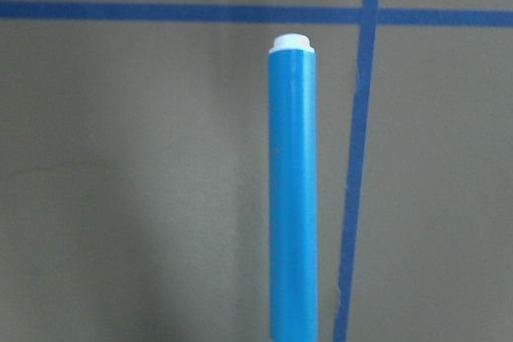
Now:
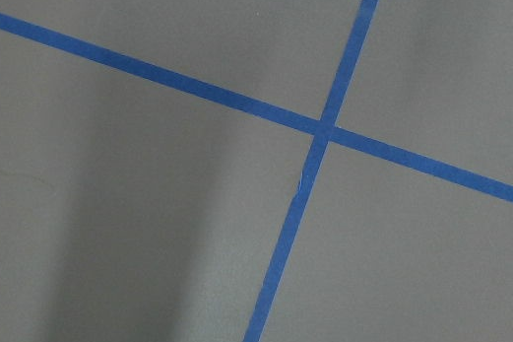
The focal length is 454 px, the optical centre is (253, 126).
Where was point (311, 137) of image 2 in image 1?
[358, 27]
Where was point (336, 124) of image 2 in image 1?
[380, 5]
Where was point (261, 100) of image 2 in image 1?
[296, 4]
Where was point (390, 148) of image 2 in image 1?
[439, 12]
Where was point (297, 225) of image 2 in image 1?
[367, 120]
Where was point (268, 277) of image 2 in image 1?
[351, 179]
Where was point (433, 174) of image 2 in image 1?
[486, 26]
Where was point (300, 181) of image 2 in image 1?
[358, 76]
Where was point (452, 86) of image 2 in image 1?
out of view
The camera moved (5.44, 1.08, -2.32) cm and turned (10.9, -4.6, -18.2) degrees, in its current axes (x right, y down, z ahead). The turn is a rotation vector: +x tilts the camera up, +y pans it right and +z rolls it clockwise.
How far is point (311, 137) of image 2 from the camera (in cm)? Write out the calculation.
Match in image 1: (358, 27)
Lens distortion: small
Corrected for the turn = (358, 27) rotated by (-10.9, 4.6, 18.2) degrees = (407, 156)
Parallax in x = 407 - 311 = 96 px
Pixels from centre = 407 - 253 = 154 px
Depth = (focal length · move right - pixels from centre · move ahead) / parallax = (454 · 5.44 - 154 · (-2.32)) / 96 = (2469.76 - (-357.28)) / 96 = 2827.04 / 96 = 29.4 cm
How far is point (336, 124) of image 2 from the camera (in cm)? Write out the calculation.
Match in image 1: (380, 5)
Lens distortion: small
Corrected for the turn = (380, 5) rotated by (-10.9, 4.6, 18.2) degrees = (435, 142)
Parallax in x = 435 - 336 = 99 px
Pixels from centre = 435 - 253 = 182 px
Depth = (focal length · move right - pixels from centre · move ahead) / parallax = (454 · 5.44 - 182 · (-2.32)) / 99 = (2469.76 - (-422.24)) / 99 = 2892 / 99 = 29.2 cm
